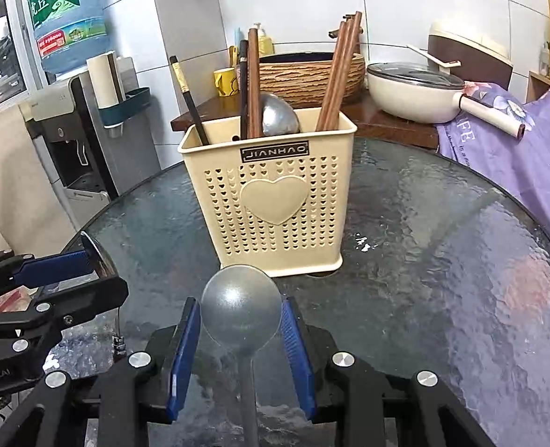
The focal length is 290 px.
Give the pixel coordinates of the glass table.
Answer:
(451, 256)

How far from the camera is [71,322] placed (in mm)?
102

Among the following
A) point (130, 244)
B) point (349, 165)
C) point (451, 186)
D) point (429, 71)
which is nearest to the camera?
point (349, 165)

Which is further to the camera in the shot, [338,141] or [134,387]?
[338,141]

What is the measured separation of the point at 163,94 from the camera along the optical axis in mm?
876

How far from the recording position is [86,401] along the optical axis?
5.3 cm

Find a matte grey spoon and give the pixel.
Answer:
[241,304]

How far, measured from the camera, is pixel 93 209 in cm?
94.1

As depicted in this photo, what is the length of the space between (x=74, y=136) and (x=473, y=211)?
105.9cm

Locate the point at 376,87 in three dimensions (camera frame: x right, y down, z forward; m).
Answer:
(0.274, -0.351, 0.662)

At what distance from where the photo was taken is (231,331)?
0.12m

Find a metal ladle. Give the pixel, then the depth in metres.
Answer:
(278, 114), 0.259 metres

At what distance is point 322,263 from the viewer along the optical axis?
11.99 inches

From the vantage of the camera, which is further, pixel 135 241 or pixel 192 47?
pixel 192 47

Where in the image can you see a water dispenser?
(71,124)

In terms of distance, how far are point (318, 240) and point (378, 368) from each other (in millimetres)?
136

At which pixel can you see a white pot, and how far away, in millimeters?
(412,96), 593 millimeters

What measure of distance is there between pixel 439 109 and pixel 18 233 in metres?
1.43

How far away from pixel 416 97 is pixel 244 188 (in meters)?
0.58

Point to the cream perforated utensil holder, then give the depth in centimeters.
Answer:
[271, 203], 24.9 centimeters

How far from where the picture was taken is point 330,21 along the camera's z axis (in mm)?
894

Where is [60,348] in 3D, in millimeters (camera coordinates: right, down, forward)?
(-238, 143, 236)

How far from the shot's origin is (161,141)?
1.01 meters
